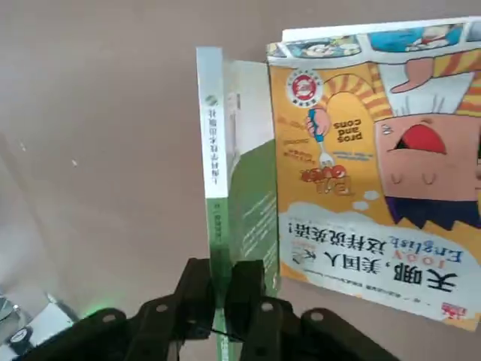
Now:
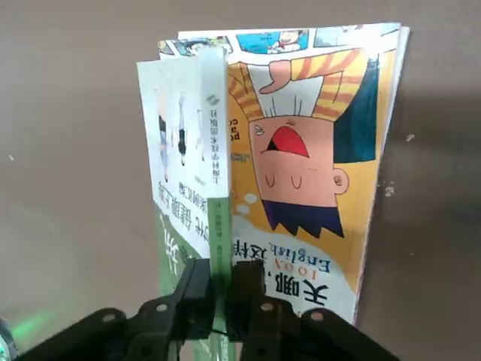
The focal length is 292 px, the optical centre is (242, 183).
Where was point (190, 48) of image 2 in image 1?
[307, 50]
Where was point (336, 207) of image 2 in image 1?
[475, 201]
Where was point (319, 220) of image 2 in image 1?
[453, 214]
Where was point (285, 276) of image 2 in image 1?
[406, 266]
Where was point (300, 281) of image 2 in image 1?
[423, 270]
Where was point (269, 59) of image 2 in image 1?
[407, 57]
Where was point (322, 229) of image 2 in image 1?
[456, 222]
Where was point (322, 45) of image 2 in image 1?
[477, 39]
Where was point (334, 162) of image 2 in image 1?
[478, 157]
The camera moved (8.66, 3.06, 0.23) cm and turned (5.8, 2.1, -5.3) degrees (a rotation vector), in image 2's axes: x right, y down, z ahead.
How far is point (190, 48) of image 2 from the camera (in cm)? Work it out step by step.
Same point in image 1: (307, 50)
Lens distortion: small
Corrected for the turn = (307, 50) rotated by (-5.8, -2.1, 5.3) degrees = (304, 91)
Disparity in x = 304 - 190 = 114 px
Pixels from centre = 304 - 242 = 62 px
Depth = (focal length * move right - pixels from centre * move ahead) / disparity = (292 * 8.66 - 62 * 0.23) / 114 = (2528.72 - 14.26) / 114 = 2514.46 / 114 = 22.1 cm
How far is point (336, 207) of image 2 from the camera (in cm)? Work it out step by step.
Same point in image 1: (475, 201)
Lens distortion: small
Corrected for the turn = (475, 201) rotated by (-5.8, -2.1, 5.3) degrees = (457, 251)
Disparity in x = 457 - 336 = 121 px
Pixels from centre = 457 - 242 = 215 px
Depth = (focal length * move right - pixels from centre * move ahead) / disparity = (292 * 8.66 - 215 * 0.23) / 121 = (2528.72 - 49.45) / 121 = 2479.27 / 121 = 20.5 cm
